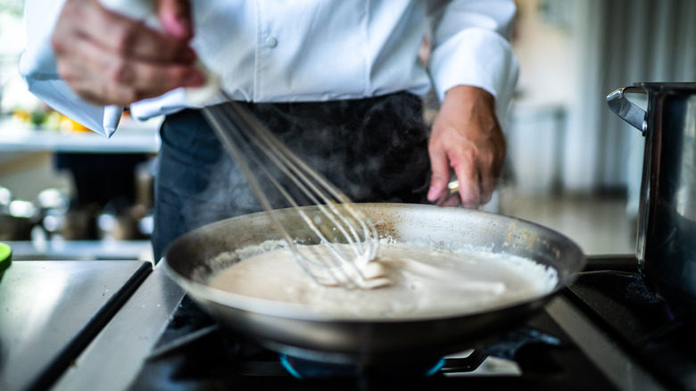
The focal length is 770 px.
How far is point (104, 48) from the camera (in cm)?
49.4
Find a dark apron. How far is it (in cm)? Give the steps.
Position in the image: (316, 136)
Edges: (155, 184), (426, 133)
Span in the image = √((426 - 155)² + (184 - 133)²) = 276 px
Real span ≈ 25.6 cm
Distance = focal length × real span / span in the image = 770 × 25.6 / 276 = 71.4 cm
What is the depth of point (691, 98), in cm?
47.2
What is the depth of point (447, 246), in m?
0.625
